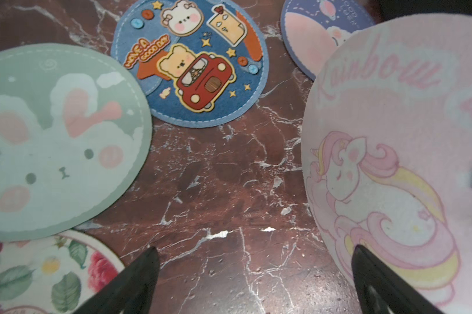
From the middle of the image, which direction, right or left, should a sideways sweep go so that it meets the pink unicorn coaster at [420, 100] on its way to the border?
right
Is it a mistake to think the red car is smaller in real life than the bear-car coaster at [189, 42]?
no
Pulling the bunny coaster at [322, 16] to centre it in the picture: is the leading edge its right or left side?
left
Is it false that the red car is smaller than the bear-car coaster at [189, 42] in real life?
no
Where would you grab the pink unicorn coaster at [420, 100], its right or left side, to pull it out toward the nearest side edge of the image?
right
